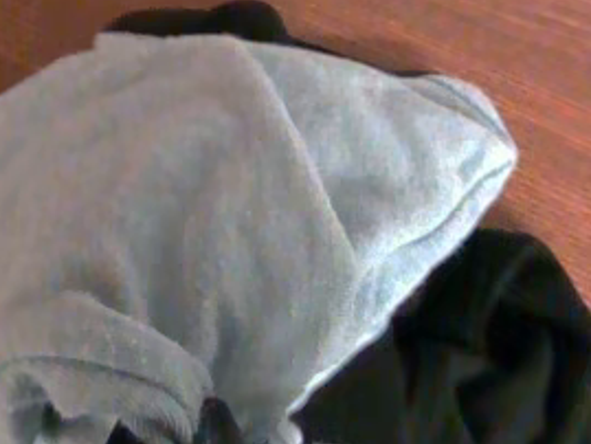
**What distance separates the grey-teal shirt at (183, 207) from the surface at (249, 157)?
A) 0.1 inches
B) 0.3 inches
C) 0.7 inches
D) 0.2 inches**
C)

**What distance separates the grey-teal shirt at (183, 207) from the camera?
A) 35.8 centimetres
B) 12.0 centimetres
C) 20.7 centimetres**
B)

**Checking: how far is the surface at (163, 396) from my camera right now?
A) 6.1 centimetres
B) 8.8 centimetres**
B)

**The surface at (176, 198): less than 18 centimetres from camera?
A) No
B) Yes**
B)

